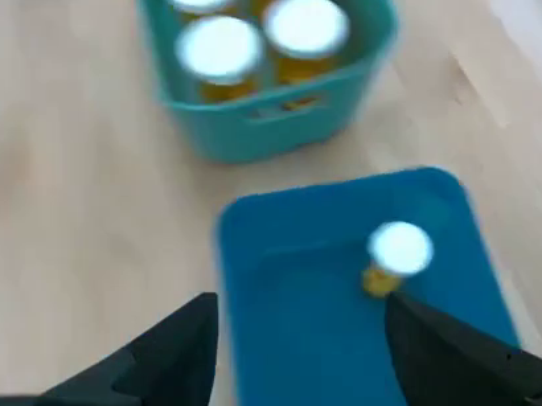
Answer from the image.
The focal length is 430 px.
Input: Toward which side of the frame must the matt white cap at <399, 241> be moved to get to the teal bin at <241, 131>? Pick left or right.
(A) right
(B) left
Output: B
Input: Is the gripper opening of 6.5 cm wide enough to fit around the matt white cap at <399, 241>?
(A) No
(B) Yes
Output: B
Input: To land on the matt white cap at <399, 241>, should the teal bin at <241, 131> move up or down on screen?
(A) up
(B) down
Output: B
